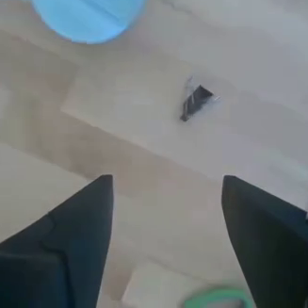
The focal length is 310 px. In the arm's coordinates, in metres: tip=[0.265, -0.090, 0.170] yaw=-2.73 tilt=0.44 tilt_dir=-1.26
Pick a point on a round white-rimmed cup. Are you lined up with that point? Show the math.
Round white-rimmed cup: at (89, 3)
Spot straight below the gripper: (148, 172)
Error right in the image ≈ -0.056 m
Error up in the image ≈ 0.160 m
Image right, in the arm's axes = (cos(yaw), sin(yaw)) = (cos(-2.73), sin(-2.73)) = (-0.916, -0.400)
Image up, in the arm's axes = (-sin(yaw), cos(yaw)) = (0.400, -0.916)
Move = error right × image right + error up × image up = -0.056 × (-0.916, -0.400) + 0.160 × (0.400, -0.916) = (0.115, -0.124) m
Target = tip + move = (0.265, -0.090) + (0.115, -0.124) = (0.380, -0.214) m
Distance to move = √(0.115² + (-0.124)²) = 0.169 m
Lined up (within 0.02 m)? 0.169 ≥ 0.02, so no
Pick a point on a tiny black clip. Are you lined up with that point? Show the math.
Tiny black clip: at (196, 101)
Spot straight below the gripper: (148, 172)
Error right in the image ≈ 0.047 m
Error up in the image ≈ 0.069 m
Image right, in the arm's axes = (cos(yaw), sin(yaw)) = (cos(-2.73), sin(-2.73)) = (-0.916, -0.400)
Image up, in the arm's axes = (-sin(yaw), cos(yaw)) = (0.400, -0.916)
Move = error right × image right + error up × image up = 0.047 × (-0.916, -0.400) + 0.069 × (0.400, -0.916) = (-0.015, -0.082) m
Target = tip + move = (0.265, -0.090) + (-0.015, -0.082) = (0.250, -0.172) m
Distance to move = √((-0.015)² + (-0.082)²) = 0.083 m
Lined up (within 0.02 m)? 0.083 ≥ 0.02, so no
